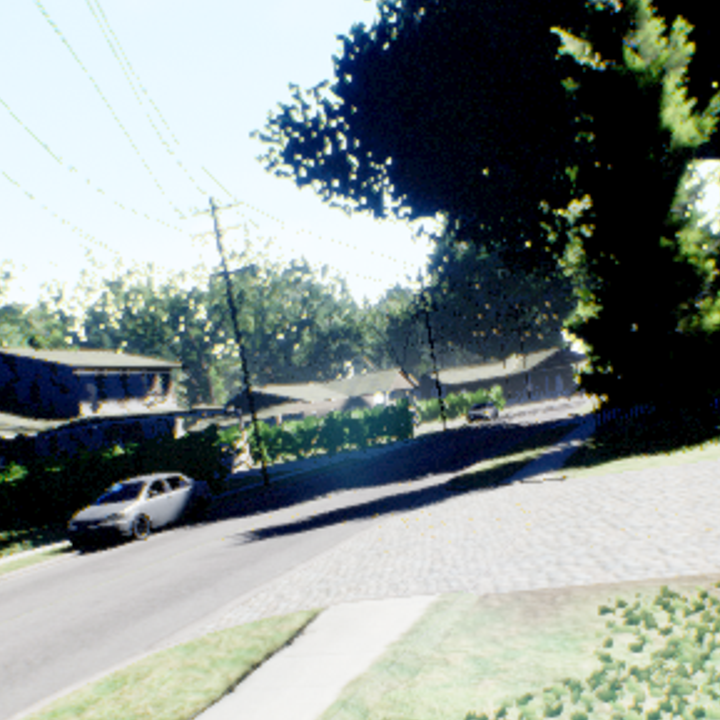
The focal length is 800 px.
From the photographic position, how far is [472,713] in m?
5.34

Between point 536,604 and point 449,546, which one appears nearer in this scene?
point 536,604

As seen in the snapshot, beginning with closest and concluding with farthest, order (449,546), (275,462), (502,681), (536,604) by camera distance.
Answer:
(502,681), (536,604), (449,546), (275,462)

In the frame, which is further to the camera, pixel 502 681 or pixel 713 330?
pixel 713 330

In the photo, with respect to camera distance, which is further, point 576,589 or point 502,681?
point 576,589

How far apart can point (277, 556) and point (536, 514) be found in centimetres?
480

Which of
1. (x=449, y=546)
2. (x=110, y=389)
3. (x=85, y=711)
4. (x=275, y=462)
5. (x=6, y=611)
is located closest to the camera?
(x=85, y=711)

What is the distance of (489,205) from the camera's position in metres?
47.3

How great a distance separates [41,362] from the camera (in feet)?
167

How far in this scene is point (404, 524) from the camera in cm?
1530

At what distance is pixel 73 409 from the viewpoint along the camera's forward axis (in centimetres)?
5008

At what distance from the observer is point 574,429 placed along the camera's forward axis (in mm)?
34884

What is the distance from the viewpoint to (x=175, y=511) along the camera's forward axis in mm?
23183

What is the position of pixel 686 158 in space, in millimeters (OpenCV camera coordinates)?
(9476, -5614, 24049)

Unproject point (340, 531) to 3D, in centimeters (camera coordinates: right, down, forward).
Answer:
(-40, 360, 1614)

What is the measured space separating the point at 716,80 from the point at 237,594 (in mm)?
39074

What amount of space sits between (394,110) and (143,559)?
38.4 m

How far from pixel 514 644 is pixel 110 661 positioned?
188 inches

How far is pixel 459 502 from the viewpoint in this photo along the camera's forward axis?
679 inches

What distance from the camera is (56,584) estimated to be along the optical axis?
52.6 ft

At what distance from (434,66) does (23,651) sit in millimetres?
43586

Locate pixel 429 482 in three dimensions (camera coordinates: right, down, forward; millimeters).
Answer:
(2129, 3778, 23761)

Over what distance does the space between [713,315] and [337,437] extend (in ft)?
134
